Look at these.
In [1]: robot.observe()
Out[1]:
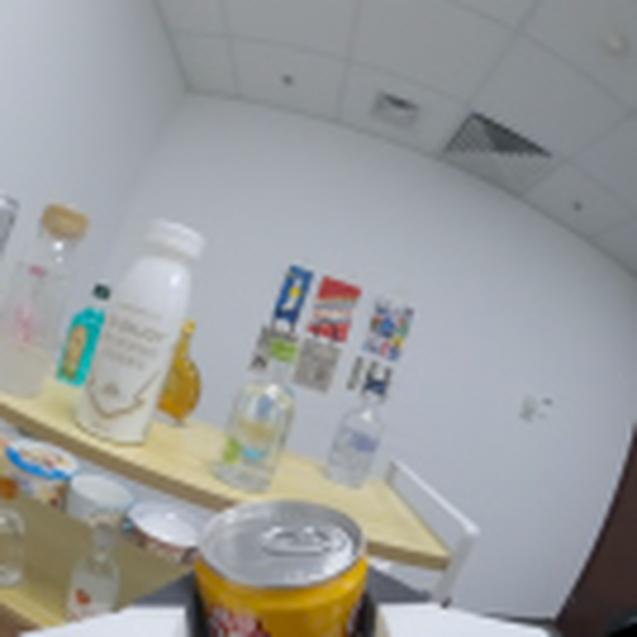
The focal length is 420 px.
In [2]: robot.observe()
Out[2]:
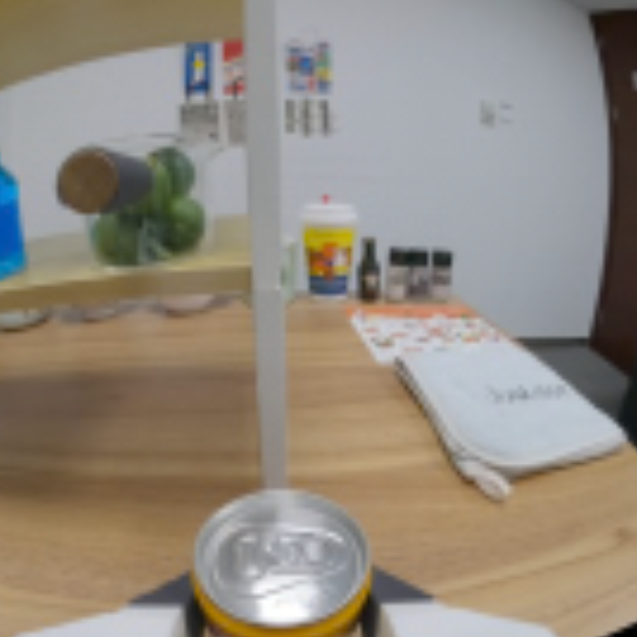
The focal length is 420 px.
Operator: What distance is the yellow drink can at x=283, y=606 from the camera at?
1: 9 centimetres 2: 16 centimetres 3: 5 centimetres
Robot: 1: 9 centimetres
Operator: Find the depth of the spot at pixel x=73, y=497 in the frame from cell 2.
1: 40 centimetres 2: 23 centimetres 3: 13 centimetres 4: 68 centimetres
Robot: 2: 23 centimetres
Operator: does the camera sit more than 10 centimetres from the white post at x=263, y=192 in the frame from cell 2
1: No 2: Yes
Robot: 2: Yes
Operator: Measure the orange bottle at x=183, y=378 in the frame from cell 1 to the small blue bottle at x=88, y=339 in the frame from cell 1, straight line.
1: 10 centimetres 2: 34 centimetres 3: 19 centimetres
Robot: 1: 10 centimetres
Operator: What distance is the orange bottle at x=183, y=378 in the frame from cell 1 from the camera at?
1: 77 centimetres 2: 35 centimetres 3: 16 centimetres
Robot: 2: 35 centimetres
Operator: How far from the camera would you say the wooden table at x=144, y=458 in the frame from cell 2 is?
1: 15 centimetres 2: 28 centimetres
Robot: 2: 28 centimetres
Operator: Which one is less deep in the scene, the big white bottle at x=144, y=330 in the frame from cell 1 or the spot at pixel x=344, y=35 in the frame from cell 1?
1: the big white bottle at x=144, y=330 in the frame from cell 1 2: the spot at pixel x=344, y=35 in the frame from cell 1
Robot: 1: the big white bottle at x=144, y=330 in the frame from cell 1
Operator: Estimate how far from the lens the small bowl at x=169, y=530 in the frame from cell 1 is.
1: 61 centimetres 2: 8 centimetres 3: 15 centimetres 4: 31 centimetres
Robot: 1: 61 centimetres
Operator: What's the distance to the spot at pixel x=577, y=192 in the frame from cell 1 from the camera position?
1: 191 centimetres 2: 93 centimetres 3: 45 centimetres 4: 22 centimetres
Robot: 1: 191 centimetres
